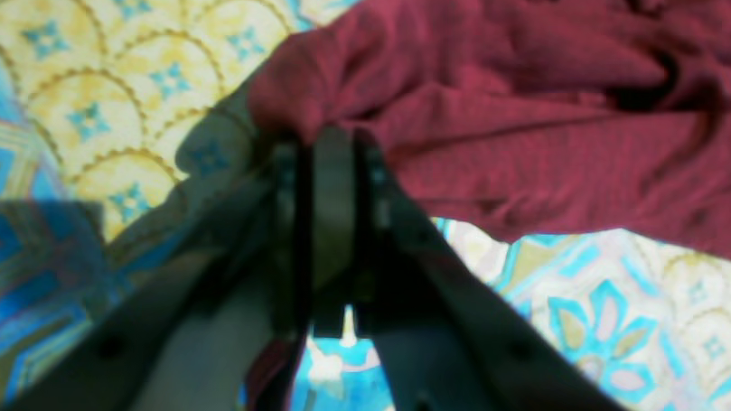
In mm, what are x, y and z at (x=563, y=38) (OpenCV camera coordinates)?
(69, -59, 177)

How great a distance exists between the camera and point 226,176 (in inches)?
6.42

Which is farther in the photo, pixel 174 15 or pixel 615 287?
pixel 615 287

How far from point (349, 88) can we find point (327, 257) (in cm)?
7.3

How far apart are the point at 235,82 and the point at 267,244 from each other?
0.09 m

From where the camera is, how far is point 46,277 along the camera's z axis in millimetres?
145

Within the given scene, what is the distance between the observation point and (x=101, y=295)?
15.0cm

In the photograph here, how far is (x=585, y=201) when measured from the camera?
0.612 feet

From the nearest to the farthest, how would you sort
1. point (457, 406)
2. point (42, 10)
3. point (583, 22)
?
point (457, 406)
point (42, 10)
point (583, 22)

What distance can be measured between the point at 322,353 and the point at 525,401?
0.12 meters

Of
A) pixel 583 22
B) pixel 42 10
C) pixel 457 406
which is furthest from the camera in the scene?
pixel 583 22

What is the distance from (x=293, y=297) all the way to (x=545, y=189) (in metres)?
0.11

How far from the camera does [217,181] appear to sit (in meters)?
0.16

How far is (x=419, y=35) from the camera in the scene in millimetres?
163

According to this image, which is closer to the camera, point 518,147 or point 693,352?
point 518,147

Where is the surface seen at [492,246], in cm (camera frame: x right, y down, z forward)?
(4.6, 1.5, 18.6)

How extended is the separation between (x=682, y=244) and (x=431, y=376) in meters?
0.18

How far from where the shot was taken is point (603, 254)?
0.21 m

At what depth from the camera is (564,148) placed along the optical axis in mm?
180

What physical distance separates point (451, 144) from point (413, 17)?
1.72 inches

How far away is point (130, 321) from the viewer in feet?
0.22

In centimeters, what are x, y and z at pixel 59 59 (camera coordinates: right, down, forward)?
(-9.7, -4.7, 14.7)

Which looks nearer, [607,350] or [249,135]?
[249,135]
